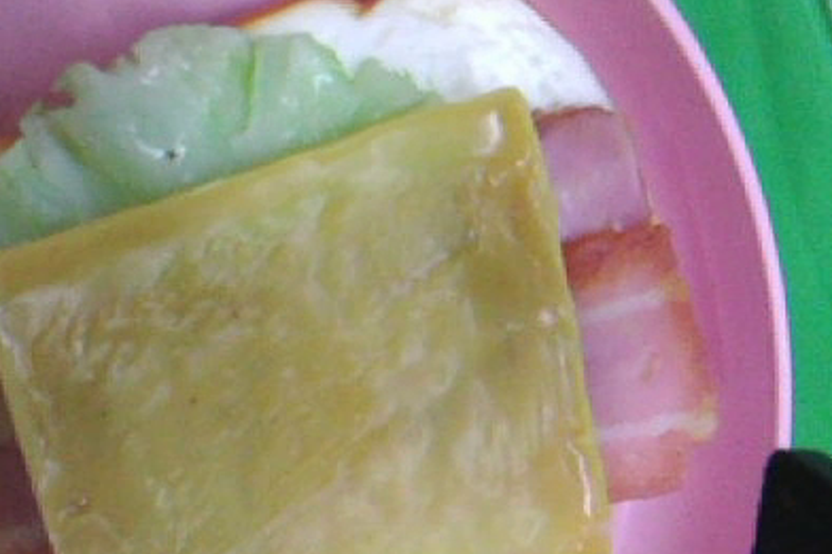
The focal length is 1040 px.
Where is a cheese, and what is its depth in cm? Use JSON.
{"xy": [296, 387], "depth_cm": 14.9}
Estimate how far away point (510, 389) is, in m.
0.16
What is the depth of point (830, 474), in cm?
11.0
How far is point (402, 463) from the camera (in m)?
0.16
